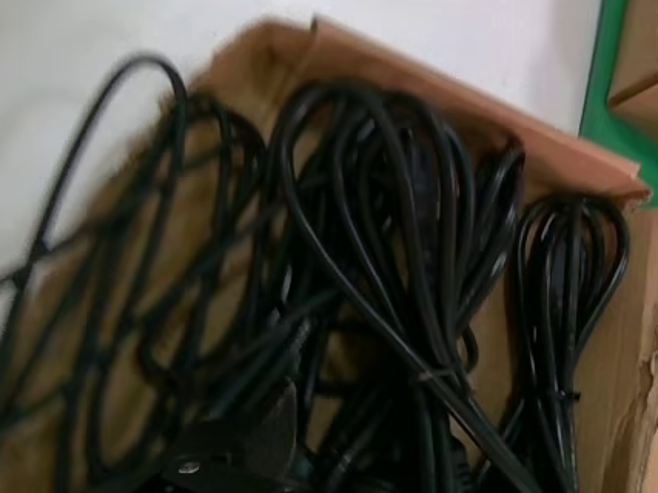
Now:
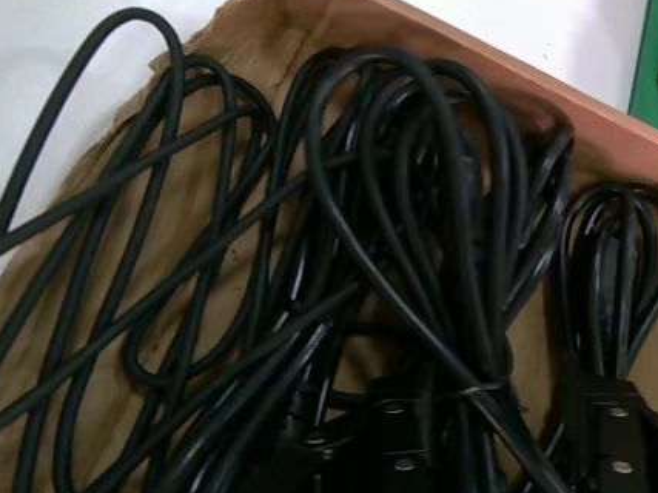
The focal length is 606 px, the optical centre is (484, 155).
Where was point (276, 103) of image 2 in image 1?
[265, 133]
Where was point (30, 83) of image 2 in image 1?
[50, 120]
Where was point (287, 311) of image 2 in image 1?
[278, 311]
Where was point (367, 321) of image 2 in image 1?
[345, 318]
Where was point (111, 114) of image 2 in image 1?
[121, 145]
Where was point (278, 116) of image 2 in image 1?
[267, 143]
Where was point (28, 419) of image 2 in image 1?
[64, 405]
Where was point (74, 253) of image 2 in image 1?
[98, 265]
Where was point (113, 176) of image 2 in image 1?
[131, 199]
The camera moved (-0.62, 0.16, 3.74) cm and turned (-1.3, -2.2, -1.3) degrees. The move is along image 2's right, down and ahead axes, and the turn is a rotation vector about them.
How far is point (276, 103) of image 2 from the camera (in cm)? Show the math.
In image 1: (265, 133)
Lens distortion: small
With the camera's turn undone = (265, 133) rotated by (1.3, 2.2, 1.3) degrees = (291, 115)
Shift in x = 291 − 276 = 15 px
Pixels from centre = 291 − 484 = -193 px
Depth = (focal length × move right − pixels from centre × move ahead) / shift = (606 × (-0.62) − (-193) × 3.74) / 15 = (-375.72 − (-721.82)) / 15 = 346.1 / 15 = 23.1 cm
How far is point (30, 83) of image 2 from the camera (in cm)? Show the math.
In image 1: (50, 120)
Lens distortion: too large to triangulate
Depth by eye ≈ 20.7 cm
